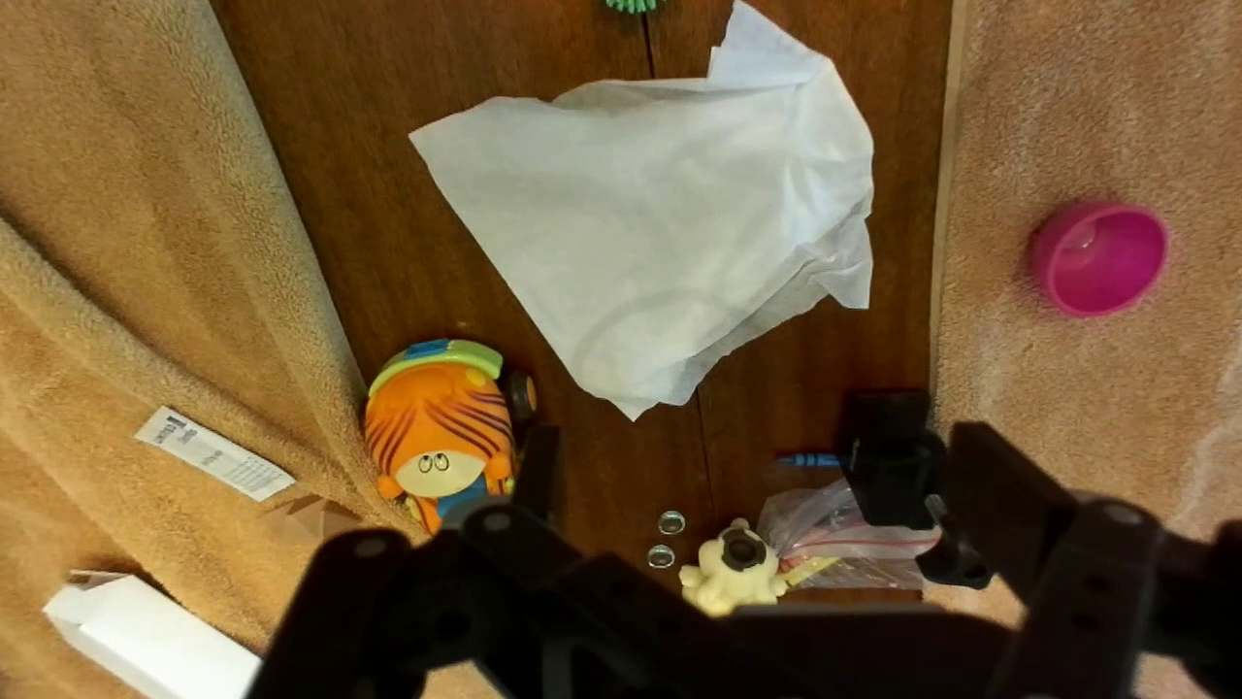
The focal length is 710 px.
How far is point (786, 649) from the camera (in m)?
0.09
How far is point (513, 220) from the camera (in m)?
0.36
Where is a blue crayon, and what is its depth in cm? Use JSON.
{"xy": [808, 459], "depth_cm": 45.6}
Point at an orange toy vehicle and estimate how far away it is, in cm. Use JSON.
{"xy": [441, 416], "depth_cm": 36.3}
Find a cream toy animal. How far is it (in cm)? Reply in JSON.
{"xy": [735, 579], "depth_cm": 44.5}
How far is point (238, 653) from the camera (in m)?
0.45
